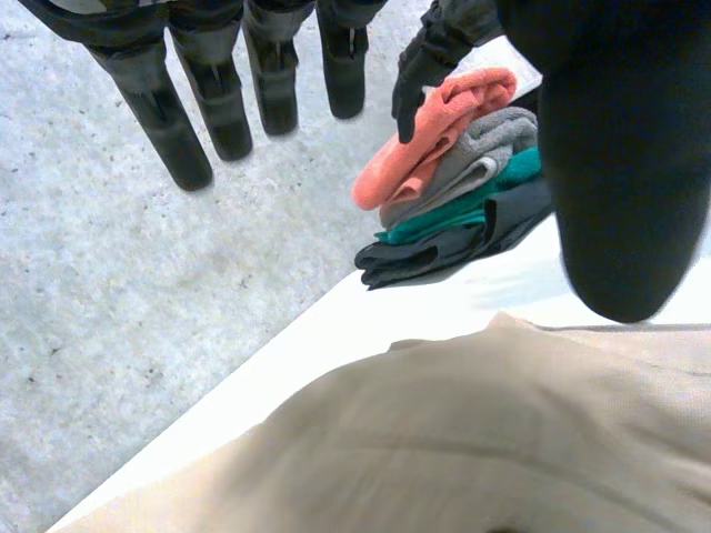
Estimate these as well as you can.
Looking at this photo, is point (601, 334) farther from the camera than point (378, 59)? Yes or no?
no
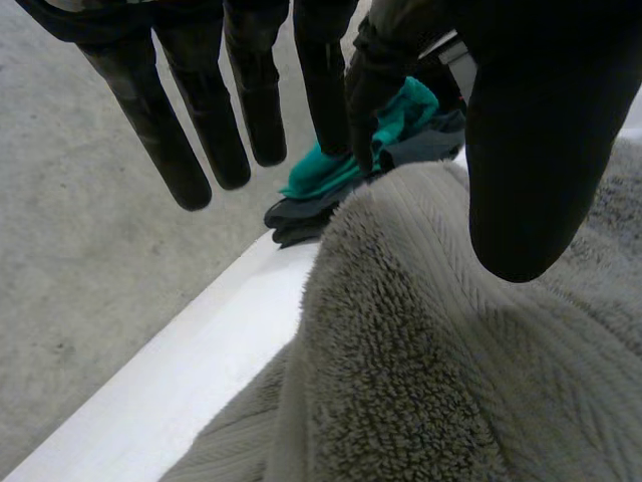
Looking at this photo, is point (246, 224) farther from the camera than point (359, 132)? Yes or no?
yes
